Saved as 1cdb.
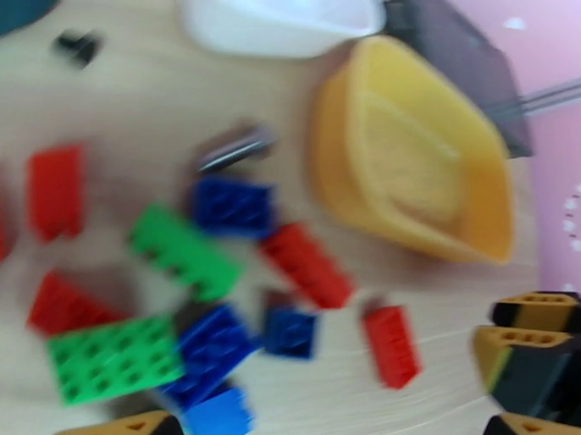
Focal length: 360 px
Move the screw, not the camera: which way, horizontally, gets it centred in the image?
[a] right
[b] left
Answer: a
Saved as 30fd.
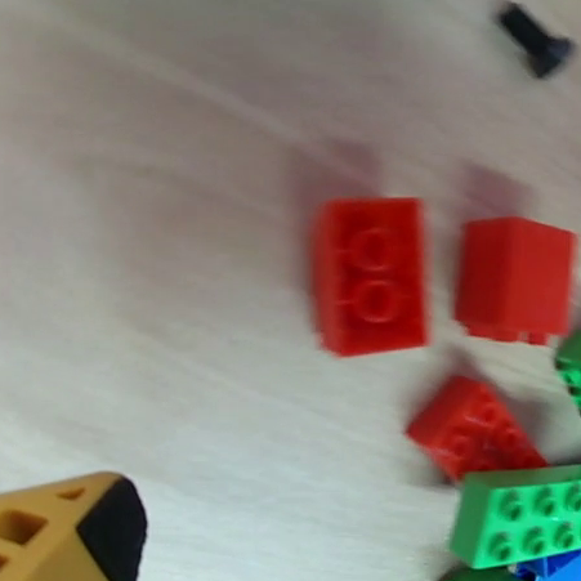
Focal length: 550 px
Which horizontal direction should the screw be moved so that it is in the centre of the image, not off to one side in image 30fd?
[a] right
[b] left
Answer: b
